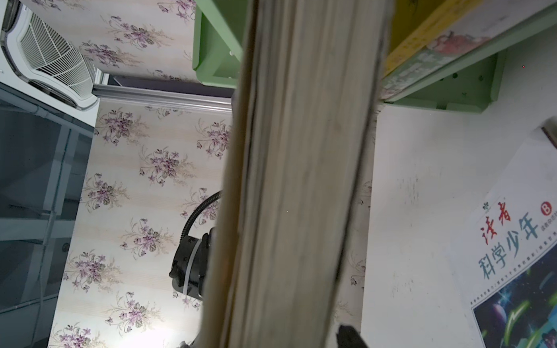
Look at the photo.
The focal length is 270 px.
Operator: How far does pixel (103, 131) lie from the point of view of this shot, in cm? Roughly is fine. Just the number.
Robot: 93
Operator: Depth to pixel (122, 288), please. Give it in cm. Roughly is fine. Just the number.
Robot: 83
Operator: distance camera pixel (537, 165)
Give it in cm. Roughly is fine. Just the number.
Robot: 23
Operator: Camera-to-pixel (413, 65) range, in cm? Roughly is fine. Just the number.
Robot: 18
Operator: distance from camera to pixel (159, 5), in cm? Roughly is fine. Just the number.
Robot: 62
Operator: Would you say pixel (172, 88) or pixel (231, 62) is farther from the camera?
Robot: pixel (172, 88)
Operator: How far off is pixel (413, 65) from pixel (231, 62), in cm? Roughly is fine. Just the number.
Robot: 22
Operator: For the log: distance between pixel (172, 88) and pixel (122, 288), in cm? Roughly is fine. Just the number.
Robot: 64
